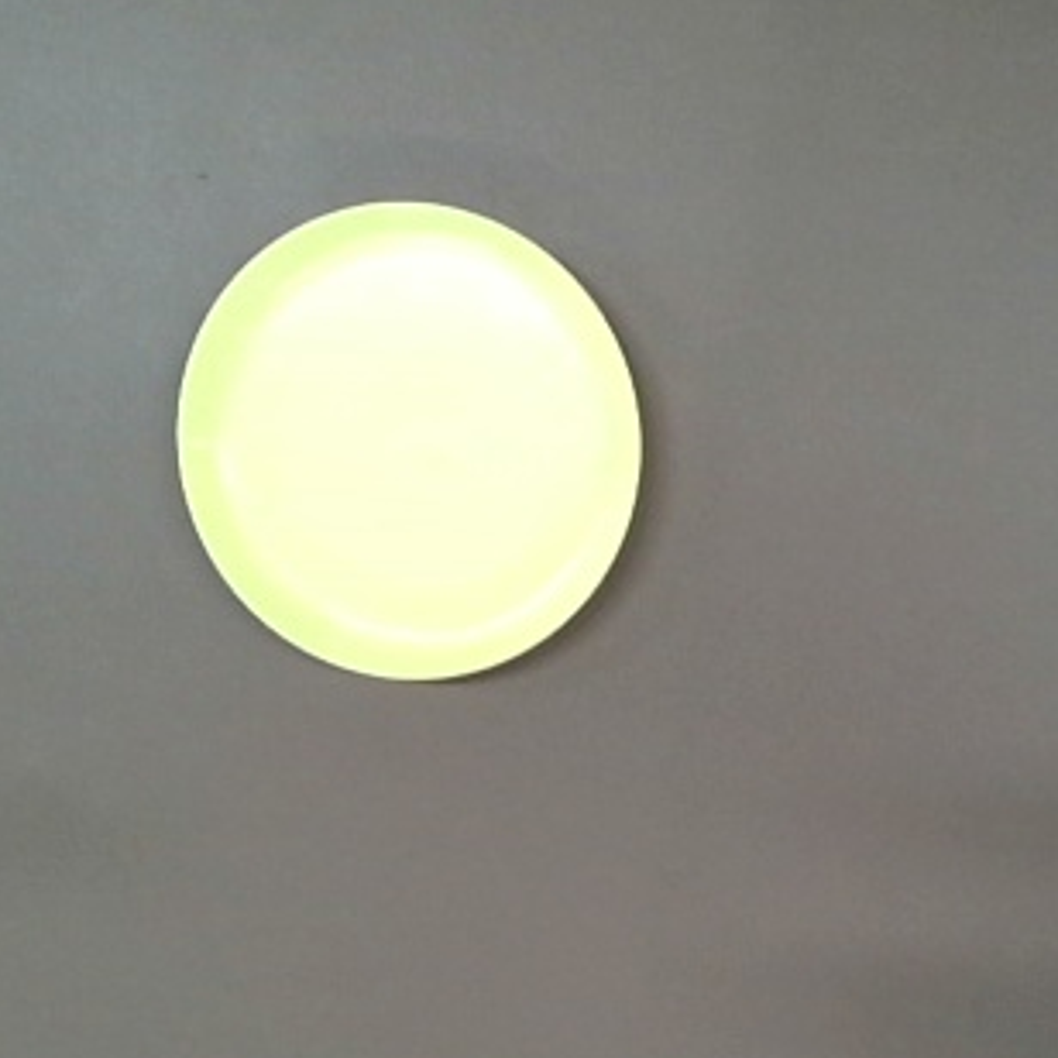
How far away does the yellow plate at (407,431) sit from the point where this was shot? (in inches) Use a full sentence.
=> The yellow plate at (407,431) is at a depth of 20.7 inches.
Looking at the picture, what's the actual width of the yellow plate at (407,431)? (in inches) Use a full sentence.
=> The yellow plate at (407,431) is approximately 7.1 inches in width.
